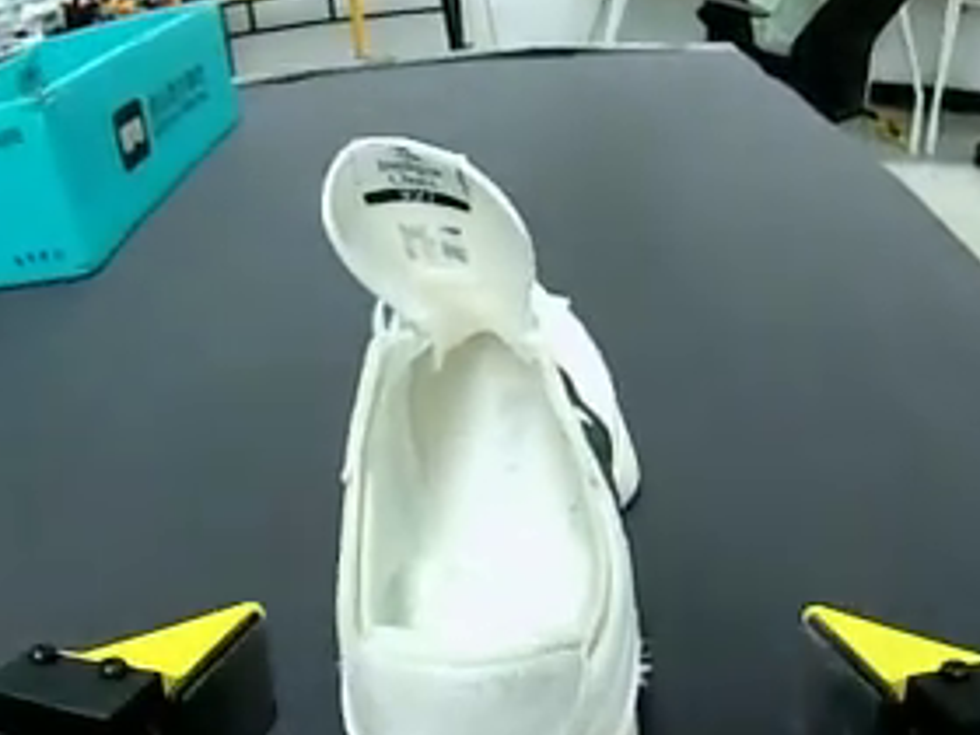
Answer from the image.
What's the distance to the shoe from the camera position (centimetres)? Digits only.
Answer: 22.1
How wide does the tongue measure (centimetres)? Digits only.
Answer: 4.8
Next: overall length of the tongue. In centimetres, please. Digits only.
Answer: 7.8
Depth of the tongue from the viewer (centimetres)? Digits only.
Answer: 22.0
